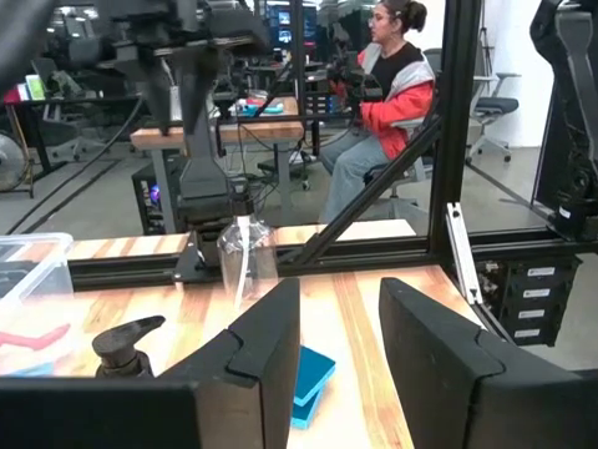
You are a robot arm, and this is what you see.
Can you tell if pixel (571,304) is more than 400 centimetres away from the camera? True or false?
False.
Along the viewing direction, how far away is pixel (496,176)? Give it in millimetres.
About 3440 millimetres.
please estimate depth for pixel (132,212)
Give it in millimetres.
About 3054 millimetres.
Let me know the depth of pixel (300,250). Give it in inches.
About 26.0 inches.
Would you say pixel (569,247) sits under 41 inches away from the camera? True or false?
True.
